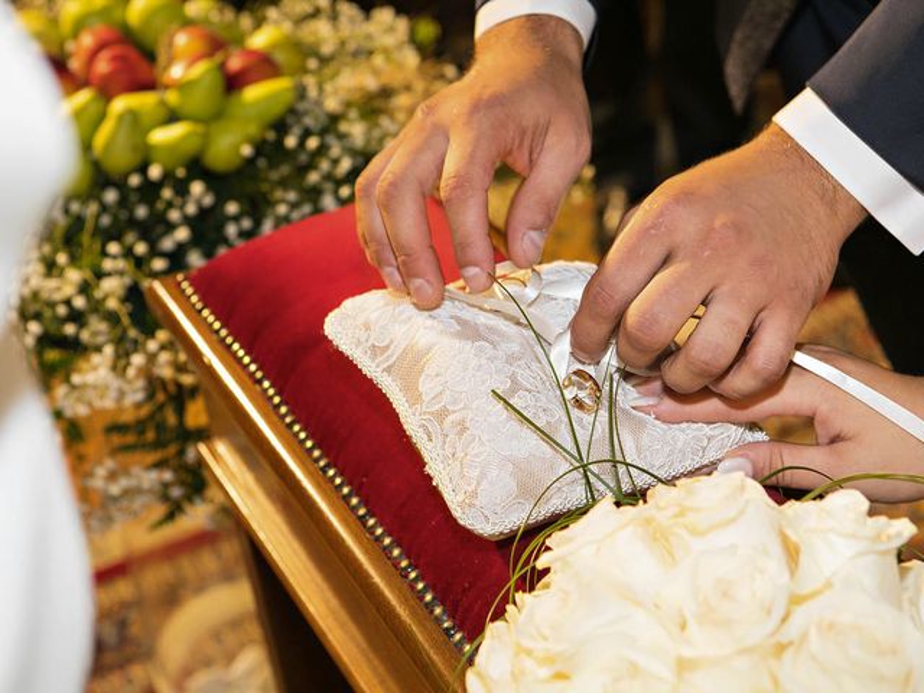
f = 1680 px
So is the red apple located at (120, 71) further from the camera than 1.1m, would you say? Yes
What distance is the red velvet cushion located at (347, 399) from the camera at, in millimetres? 1011mm
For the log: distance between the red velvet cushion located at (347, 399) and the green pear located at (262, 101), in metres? 0.559m
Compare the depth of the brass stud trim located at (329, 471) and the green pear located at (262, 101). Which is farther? The green pear
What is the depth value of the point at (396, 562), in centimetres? 93.7cm
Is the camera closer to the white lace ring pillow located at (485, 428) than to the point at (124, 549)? Yes
